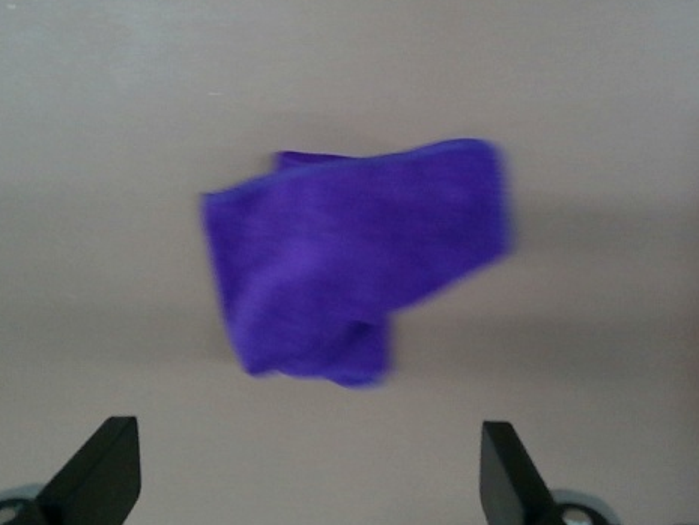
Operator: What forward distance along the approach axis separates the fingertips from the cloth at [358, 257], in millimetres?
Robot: It's 168 millimeters.
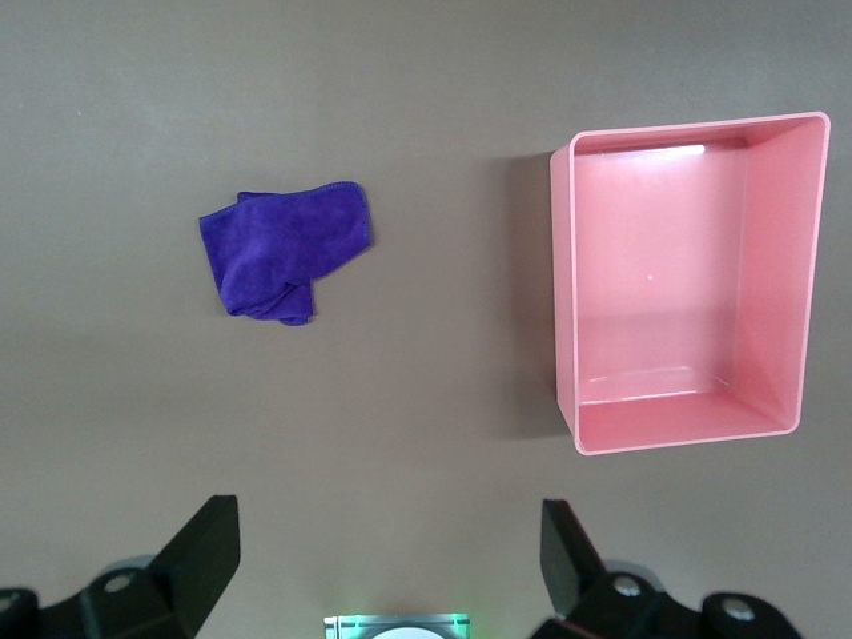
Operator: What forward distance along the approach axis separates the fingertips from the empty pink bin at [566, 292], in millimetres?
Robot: It's 370 millimeters.
